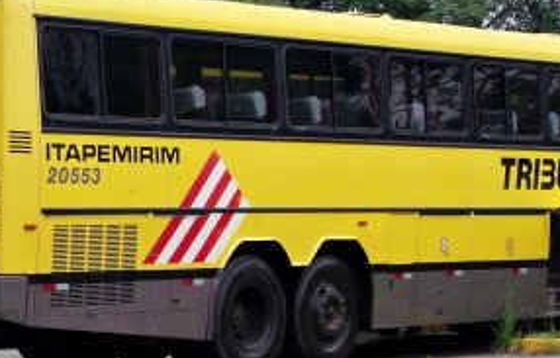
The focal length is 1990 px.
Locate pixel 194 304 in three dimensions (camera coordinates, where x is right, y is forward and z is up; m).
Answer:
(-0.70, 16.43, -1.04)

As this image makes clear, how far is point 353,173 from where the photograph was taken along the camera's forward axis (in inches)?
718

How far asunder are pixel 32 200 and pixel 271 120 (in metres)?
3.04

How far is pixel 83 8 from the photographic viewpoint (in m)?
15.6

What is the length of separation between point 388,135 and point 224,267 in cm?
267

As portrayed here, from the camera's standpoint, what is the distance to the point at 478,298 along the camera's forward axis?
65.1 feet

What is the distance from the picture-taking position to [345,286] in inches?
717

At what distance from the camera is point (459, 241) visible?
1960 centimetres

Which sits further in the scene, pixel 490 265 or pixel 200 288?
pixel 490 265

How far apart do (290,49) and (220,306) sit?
2.50 meters

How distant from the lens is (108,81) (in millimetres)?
15808

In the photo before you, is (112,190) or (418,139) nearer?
(112,190)

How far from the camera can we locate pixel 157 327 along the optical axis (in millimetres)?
16061

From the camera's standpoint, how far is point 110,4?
15905 mm

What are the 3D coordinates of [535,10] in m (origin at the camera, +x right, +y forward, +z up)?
(6.21, 48.67, 4.10)

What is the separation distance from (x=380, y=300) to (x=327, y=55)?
236cm

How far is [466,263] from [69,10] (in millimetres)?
5846

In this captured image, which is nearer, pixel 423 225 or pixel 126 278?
pixel 126 278

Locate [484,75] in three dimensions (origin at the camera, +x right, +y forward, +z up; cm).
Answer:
(204, 2000, 104)

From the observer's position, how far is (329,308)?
18010 mm

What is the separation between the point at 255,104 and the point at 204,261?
1.53 meters
